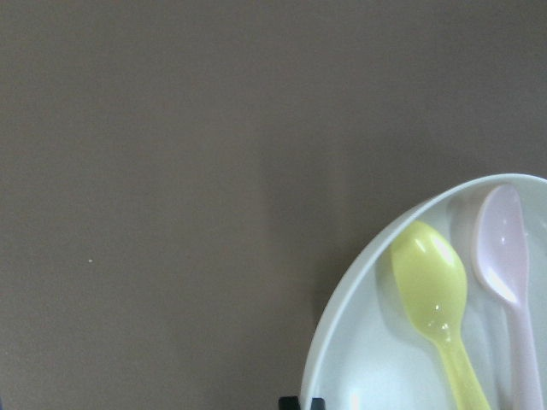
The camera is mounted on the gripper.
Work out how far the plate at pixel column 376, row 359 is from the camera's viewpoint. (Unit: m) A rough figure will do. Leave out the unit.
0.18
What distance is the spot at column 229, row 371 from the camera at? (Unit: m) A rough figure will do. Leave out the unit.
0.21
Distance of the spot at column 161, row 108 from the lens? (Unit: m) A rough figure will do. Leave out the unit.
0.19
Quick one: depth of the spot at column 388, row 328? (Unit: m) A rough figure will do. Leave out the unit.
0.18
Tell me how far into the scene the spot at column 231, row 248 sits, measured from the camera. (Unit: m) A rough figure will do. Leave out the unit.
0.20
